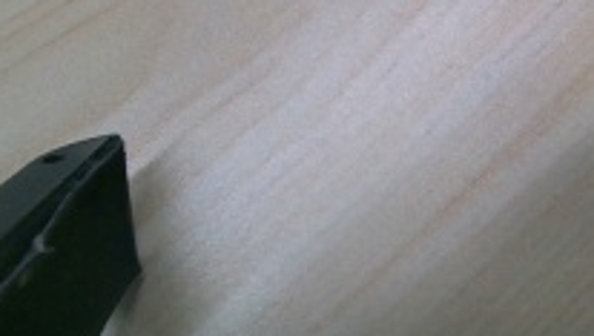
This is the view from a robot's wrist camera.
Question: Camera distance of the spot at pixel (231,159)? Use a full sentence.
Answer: From where the picture was taken, the spot at pixel (231,159) is about 10.5 centimetres away.

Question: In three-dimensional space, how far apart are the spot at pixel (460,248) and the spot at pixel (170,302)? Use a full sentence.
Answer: Measured in 3D, the distance from the spot at pixel (460,248) to the spot at pixel (170,302) is 4.7 centimetres.

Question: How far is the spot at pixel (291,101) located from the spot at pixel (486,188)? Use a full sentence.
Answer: The spot at pixel (291,101) and the spot at pixel (486,188) are 3.6 centimetres apart.

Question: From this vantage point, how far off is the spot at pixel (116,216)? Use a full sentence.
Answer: Along the camera's viewing axis, the spot at pixel (116,216) is 8.5 centimetres out.

